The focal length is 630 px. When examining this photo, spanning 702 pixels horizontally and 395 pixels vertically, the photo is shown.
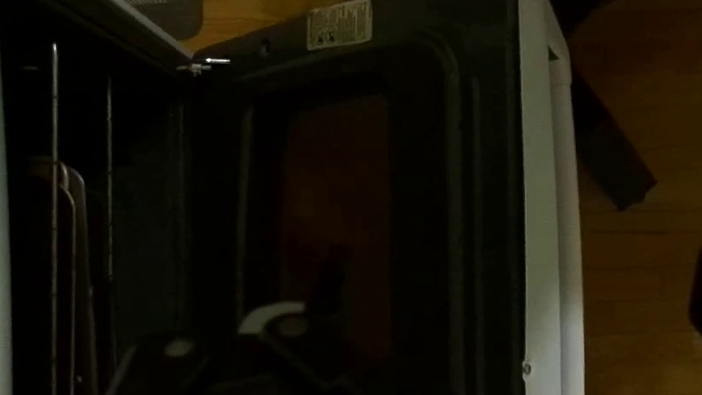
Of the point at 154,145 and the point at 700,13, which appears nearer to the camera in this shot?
the point at 154,145

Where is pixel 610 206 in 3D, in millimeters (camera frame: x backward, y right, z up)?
(-1103, 465, -16)

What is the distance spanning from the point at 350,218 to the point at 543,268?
186mm

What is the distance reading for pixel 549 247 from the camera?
426mm

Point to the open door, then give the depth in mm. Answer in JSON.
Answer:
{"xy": [465, 170], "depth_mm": 445}

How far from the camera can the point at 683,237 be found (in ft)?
3.593

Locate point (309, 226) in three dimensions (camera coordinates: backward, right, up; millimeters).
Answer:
(-603, -39, -27)

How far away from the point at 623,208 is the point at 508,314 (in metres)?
0.667

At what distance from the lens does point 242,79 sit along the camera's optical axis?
679mm

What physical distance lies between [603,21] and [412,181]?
2.635 ft

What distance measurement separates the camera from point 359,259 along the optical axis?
0.541 m

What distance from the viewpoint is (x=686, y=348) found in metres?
1.092

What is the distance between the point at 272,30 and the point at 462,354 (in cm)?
38.6

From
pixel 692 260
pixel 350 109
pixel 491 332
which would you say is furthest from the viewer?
pixel 692 260

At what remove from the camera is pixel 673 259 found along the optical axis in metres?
1.095

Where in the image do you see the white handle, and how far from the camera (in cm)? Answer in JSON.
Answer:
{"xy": [567, 273], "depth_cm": 45.6}

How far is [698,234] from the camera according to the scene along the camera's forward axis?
1.094 meters

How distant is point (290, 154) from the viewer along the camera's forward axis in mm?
632

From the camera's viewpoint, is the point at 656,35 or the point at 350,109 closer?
the point at 350,109
